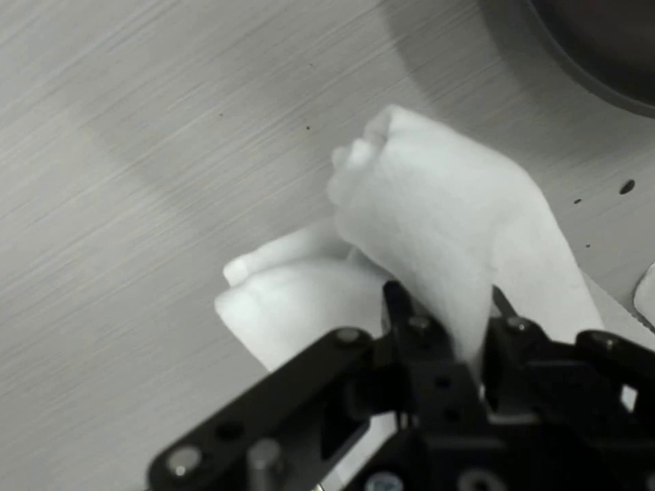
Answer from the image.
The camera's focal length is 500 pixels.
depth separation the spot at pixel (331,283) to the spot at pixel (354,42) (m) = 0.093
the bench @ (113,205) distance from the spot at pixel (27,106) (m) = 0.070
range to the bench @ (113,205) (m) = 0.316
camera range to the spot at pixel (528,108) (m) = 0.310
range offset the spot at pixel (27,106) behind the spot at pixel (399,414) (m) = 0.155
the spot at pixel (275,436) distance from lens (m) = 0.089
camera depth of the spot at pixel (458,447) (m) = 0.078
